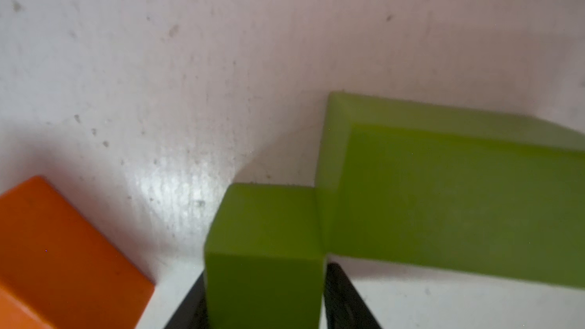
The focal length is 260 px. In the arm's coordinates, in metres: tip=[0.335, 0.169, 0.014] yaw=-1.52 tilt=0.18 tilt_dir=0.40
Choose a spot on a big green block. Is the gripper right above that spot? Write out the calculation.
Big green block: at (483, 194)
Going straight down, the gripper lands at: (277, 267)
Gap right in the image ≈ 0.044 m
Gap up in the image ≈ 0.049 m
Image right, in the arm's axes = (cos(yaw), sin(yaw)) = (cos(-1.52), sin(-1.52)) = (0.051, -0.999)
Image up, in the arm's axes = (-sin(yaw), cos(yaw)) = (0.999, 0.051)
Move = gap right · image right + gap up · image up = 0.044 · (0.051, -0.999) + 0.049 · (0.999, 0.051) = (0.051, -0.041) m
Target = tip + move = (0.335, 0.169) + (0.051, -0.041) = (0.386, 0.128) m
Distance to move = √(0.051² + (-0.041)²) = 0.065 m
Lined up (within 0.02 m)? 0.065 ≥ 0.02, so no
